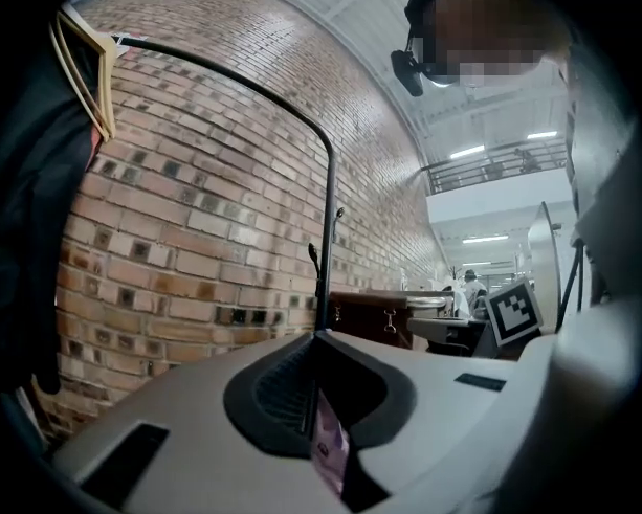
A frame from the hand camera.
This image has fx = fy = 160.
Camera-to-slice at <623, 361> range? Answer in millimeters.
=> I can't see the slice here.
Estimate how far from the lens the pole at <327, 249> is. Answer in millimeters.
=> 376 mm
